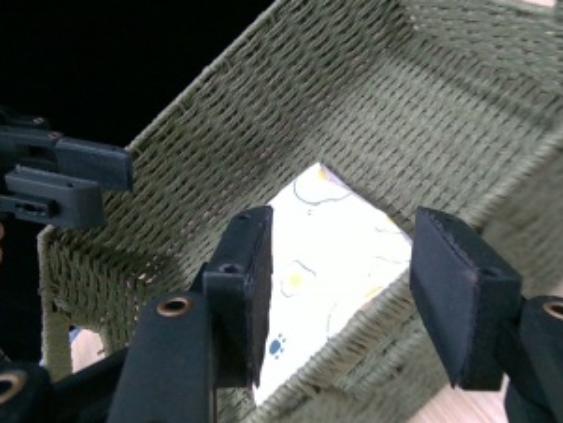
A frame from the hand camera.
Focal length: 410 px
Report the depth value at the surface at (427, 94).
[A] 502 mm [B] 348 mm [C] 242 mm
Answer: B
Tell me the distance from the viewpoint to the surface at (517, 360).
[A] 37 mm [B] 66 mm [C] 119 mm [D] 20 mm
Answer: B
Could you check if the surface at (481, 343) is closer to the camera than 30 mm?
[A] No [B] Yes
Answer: A
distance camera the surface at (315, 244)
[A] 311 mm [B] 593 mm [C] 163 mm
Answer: A
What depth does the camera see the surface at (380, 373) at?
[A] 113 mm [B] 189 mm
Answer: B
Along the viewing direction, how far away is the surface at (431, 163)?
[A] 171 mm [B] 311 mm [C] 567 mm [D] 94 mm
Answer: B
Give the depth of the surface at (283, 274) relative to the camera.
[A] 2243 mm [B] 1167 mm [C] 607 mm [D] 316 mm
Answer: D
